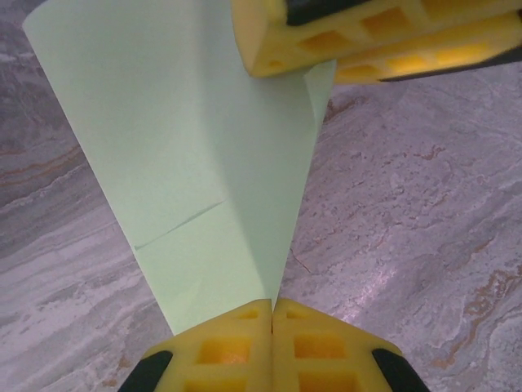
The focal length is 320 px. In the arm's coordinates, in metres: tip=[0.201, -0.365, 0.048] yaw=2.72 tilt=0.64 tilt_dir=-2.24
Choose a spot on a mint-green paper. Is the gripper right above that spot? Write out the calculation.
Mint-green paper: pixel (198, 147)
Spot straight below the gripper: (254, 301)
Offset right in the image ≈ -0.022 m
Offset up in the image ≈ 0.057 m
Image right, in the arm's axes = (cos(yaw), sin(yaw)) = (cos(2.72), sin(2.72)) = (-0.912, 0.409)
Image up, in the arm's axes = (-sin(yaw), cos(yaw)) = (-0.409, -0.912)
Move = offset right × image right + offset up × image up = -0.022 × (-0.912, 0.409) + 0.057 × (-0.409, -0.912) = (-0.003, -0.061) m
Goal = tip + move = (0.201, -0.365) + (-0.003, -0.061) = (0.198, -0.426) m
Length of the move = √((-0.003)² + (-0.061)²) = 0.061 m
Lined up (within 0.02 m)? 0.061 ≥ 0.02, so no
